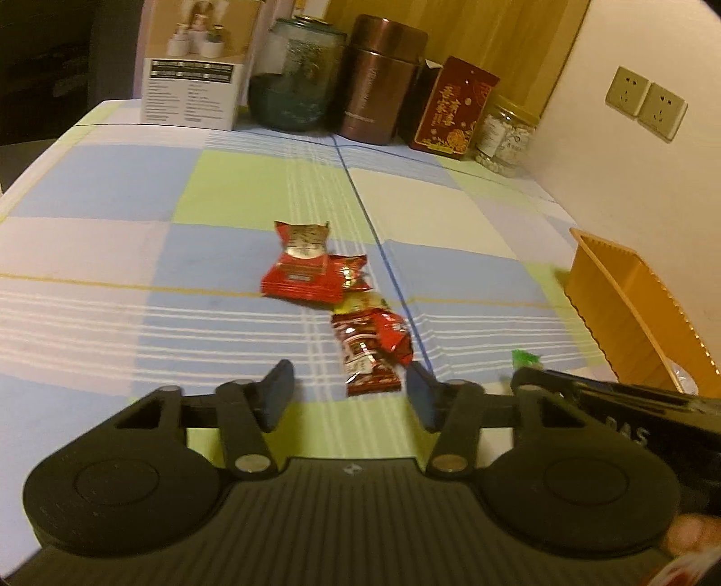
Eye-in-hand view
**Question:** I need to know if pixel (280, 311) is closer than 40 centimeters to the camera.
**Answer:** Yep.

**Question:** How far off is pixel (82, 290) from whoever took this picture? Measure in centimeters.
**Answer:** The depth is 16.5 centimeters.

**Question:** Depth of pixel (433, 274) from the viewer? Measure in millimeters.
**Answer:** 281 millimeters, roughly.

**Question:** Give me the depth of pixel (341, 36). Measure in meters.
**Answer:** Roughly 0.362 meters from the viewpoint.

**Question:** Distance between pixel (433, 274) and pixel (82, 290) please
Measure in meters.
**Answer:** Just about 0.267 meters.

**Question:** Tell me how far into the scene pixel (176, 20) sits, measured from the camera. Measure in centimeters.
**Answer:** Somewhere near 25.9 centimeters.

